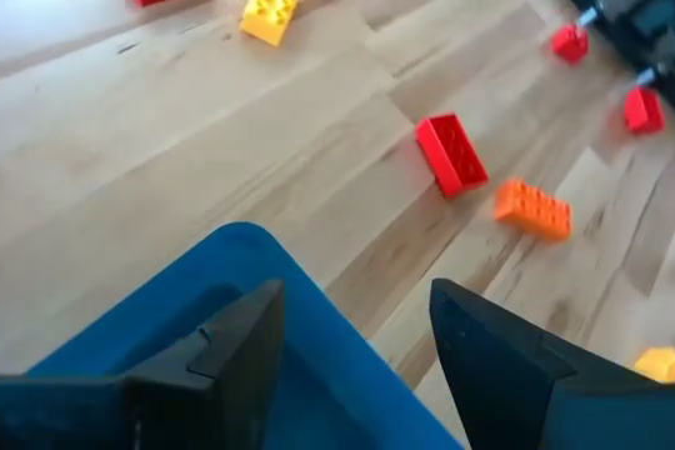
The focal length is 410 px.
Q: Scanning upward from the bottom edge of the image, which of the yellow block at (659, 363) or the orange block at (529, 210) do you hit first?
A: The yellow block
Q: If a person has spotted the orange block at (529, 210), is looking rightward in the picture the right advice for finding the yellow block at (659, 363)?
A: Yes
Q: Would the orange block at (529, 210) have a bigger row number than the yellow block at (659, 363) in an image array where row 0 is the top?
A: No
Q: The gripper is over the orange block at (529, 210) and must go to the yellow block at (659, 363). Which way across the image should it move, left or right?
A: Right
